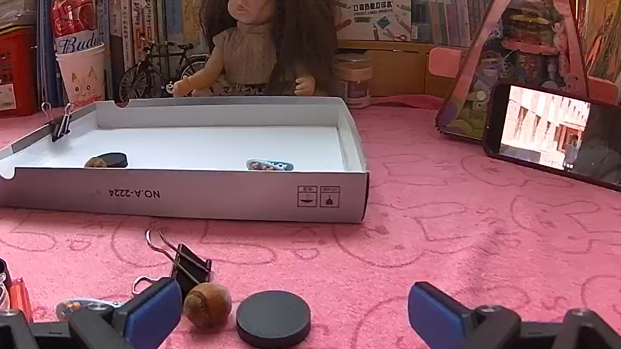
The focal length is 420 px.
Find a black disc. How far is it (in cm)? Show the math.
Position in the image: (274, 318)
Endpoints: (236, 320), (310, 320)
Size in pixels = 310 − 236 = 74 px
Physical size ≈ 3.3 cm
Depth = focal length × physical size ÷ size in pixels = 420 × 3.3 ÷ 74 = 18.7 cm
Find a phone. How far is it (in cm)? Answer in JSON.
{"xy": [551, 131], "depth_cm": 36.0}
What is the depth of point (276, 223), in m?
0.271
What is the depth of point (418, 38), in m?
0.590
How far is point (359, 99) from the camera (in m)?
0.568
